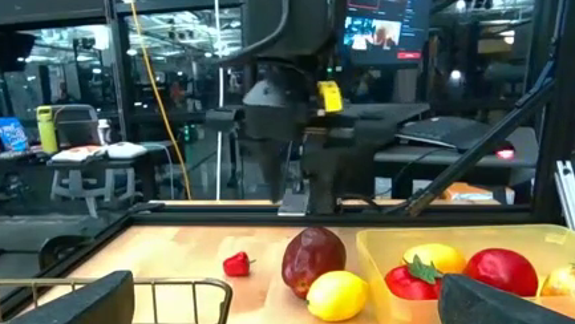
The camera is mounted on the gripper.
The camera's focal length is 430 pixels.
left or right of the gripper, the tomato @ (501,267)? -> right
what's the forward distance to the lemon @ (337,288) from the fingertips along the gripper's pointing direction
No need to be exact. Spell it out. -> three hundred millimetres
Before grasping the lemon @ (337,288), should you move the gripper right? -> yes
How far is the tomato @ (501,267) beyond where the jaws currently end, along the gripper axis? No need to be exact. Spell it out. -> two hundred seventy-nine millimetres
